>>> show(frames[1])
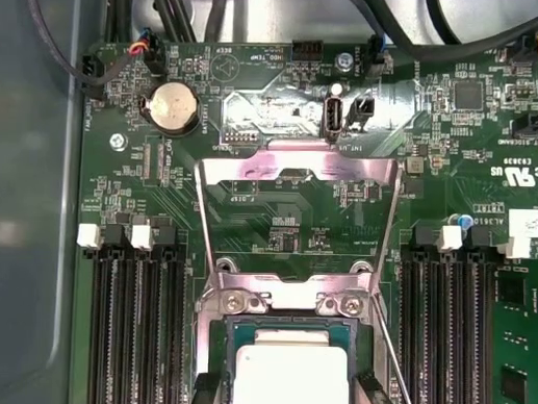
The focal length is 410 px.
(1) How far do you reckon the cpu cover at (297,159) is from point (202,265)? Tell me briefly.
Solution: Around 0.058 m.
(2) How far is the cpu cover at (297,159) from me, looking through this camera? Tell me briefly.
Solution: Roughly 0.166 m from the viewpoint.
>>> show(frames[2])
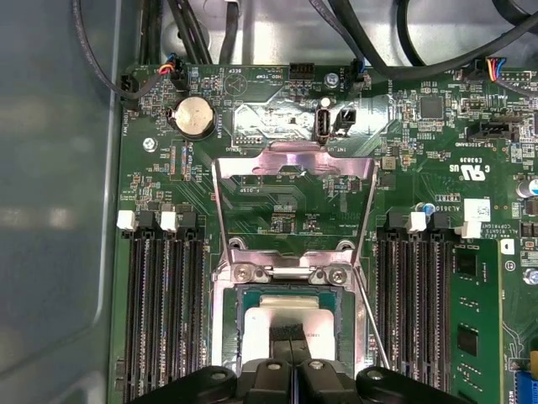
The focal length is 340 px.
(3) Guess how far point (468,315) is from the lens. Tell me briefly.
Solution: Approximately 0.147 m.
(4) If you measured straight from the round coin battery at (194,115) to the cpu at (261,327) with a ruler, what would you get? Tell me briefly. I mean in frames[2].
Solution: That's roughly 0.110 m.
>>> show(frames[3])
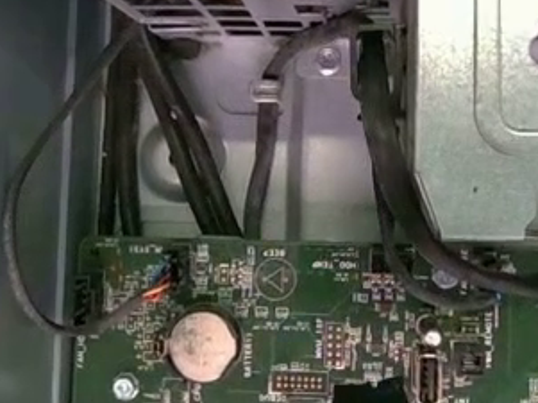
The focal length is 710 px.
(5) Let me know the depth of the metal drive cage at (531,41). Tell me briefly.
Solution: I'd say 0.127 m.
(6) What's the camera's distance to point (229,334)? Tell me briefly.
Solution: Roughly 0.212 m.
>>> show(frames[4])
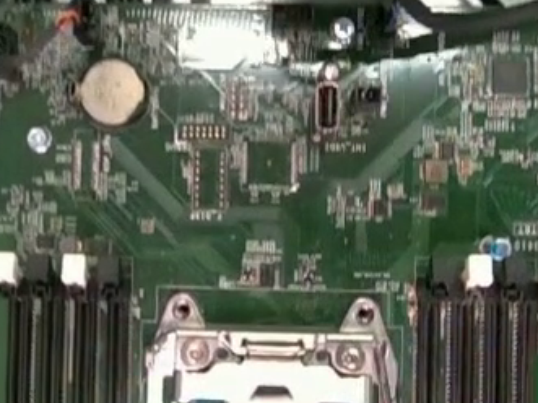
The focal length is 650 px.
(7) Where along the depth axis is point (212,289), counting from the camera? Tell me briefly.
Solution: 0.198 m from the camera.
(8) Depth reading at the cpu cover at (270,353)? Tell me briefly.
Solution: 0.192 m from the camera.
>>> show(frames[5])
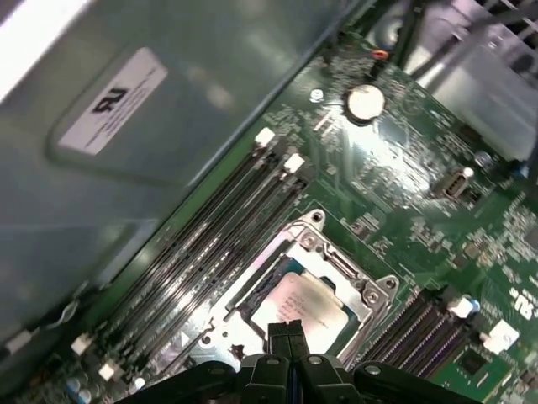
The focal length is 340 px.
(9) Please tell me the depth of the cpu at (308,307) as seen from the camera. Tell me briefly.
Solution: The depth is 0.181 m.
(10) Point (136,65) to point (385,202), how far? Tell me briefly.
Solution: I get 0.152 m.
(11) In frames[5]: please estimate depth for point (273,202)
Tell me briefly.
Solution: Estimated at 0.189 m.
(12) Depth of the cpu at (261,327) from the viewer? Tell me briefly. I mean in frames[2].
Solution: It's roughly 0.159 m from the lens.
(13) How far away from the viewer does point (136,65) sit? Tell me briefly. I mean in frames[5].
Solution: Approximately 0.078 m.
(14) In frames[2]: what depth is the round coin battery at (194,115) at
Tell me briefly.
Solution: That's 0.169 m.
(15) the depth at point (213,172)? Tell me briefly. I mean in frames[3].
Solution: 0.228 m or so.
